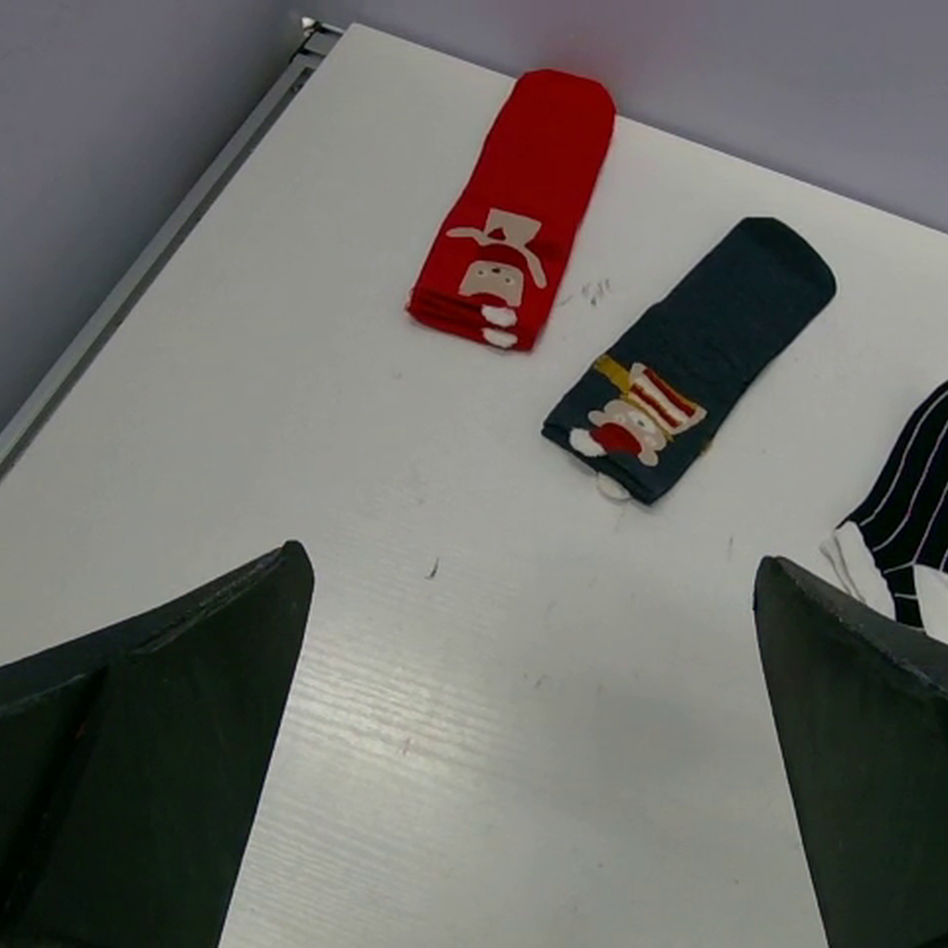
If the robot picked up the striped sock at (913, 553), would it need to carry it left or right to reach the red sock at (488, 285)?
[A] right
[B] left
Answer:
B
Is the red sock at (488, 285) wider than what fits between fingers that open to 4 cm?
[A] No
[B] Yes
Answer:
B
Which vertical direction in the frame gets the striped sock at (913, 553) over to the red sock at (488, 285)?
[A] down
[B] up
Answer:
B
